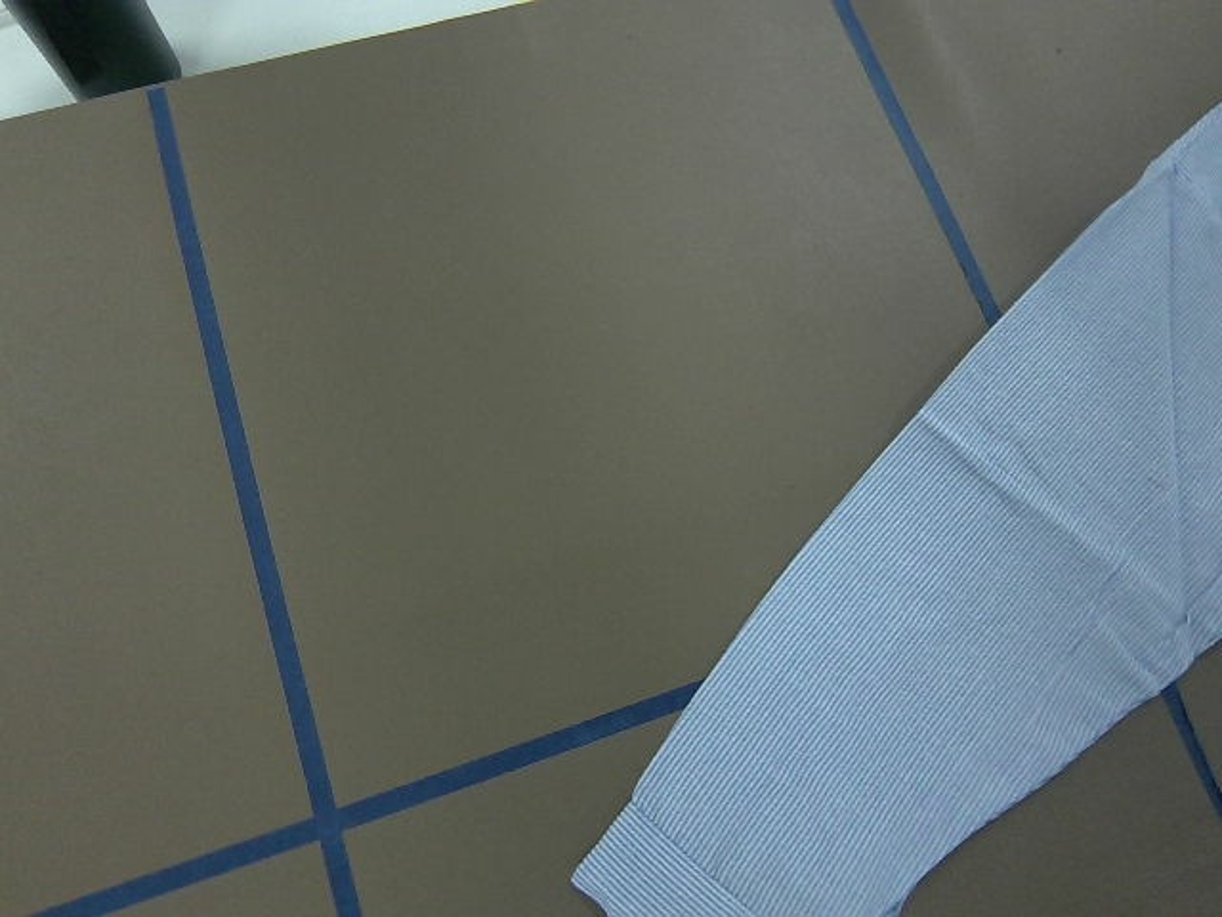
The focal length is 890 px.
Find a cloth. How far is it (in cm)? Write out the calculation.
Location: (1007, 587)
Opposite edges: (869, 471), (1137, 704)
Size in the image = √((1137 - 869)² + (704 - 471)²) = 355 px
Actual size ≈ 17.2 cm
Distance = focal length × actual size / size in the image = 890 × 17.2 / 355 = 43.1 cm
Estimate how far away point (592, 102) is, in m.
0.507
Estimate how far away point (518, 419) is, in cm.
45.3
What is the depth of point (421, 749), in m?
0.408
